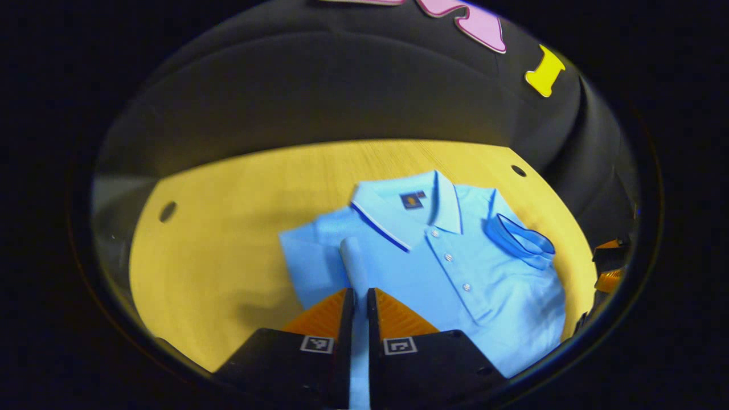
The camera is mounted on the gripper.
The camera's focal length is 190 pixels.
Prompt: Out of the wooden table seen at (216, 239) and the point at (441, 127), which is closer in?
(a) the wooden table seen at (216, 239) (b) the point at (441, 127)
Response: a

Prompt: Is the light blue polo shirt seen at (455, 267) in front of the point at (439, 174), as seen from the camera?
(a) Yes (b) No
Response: a

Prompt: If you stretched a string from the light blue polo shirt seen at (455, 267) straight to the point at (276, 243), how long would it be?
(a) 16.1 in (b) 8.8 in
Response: b

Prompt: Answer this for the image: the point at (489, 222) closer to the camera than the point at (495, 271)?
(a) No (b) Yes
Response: a

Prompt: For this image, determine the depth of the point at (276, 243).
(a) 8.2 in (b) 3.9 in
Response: a

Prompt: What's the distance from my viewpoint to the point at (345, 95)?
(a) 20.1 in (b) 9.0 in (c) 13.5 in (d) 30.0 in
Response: b

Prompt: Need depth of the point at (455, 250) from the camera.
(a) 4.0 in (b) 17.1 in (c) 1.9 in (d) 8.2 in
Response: d

